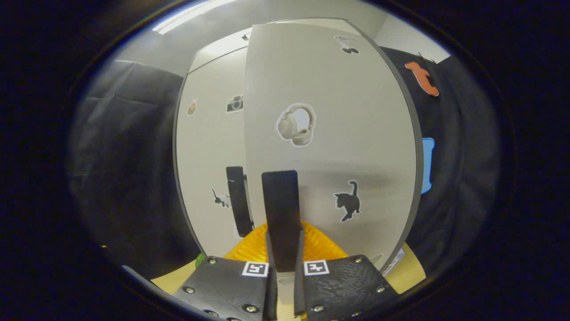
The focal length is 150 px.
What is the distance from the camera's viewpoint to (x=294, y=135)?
170 mm

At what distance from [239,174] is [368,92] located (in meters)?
0.231

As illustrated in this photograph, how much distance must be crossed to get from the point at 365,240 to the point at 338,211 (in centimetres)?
7.6

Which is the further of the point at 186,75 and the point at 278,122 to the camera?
the point at 186,75

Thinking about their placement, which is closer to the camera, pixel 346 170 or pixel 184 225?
pixel 346 170

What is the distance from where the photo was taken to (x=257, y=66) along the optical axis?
176 mm

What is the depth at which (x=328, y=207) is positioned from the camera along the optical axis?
0.548 ft

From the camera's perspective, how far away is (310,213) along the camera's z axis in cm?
17.3

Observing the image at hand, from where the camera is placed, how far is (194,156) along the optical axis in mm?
259

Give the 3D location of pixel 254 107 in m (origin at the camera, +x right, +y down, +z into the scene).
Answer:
(-0.043, -0.089, 0.180)

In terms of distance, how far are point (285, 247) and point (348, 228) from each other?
92mm

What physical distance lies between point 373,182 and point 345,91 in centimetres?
13.7

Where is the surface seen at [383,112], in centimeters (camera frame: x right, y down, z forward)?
(12.8, -7.7, 14.4)

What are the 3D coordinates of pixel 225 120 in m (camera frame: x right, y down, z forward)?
(-0.105, -0.086, 0.223)

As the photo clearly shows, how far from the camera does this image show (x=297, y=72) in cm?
16.3

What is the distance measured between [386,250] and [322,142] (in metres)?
0.229

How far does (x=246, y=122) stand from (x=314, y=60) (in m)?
0.150

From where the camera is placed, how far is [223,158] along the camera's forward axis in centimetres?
22.7

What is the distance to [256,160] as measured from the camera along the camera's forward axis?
0.599 feet

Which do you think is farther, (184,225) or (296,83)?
(184,225)

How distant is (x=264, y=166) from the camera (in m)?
0.180
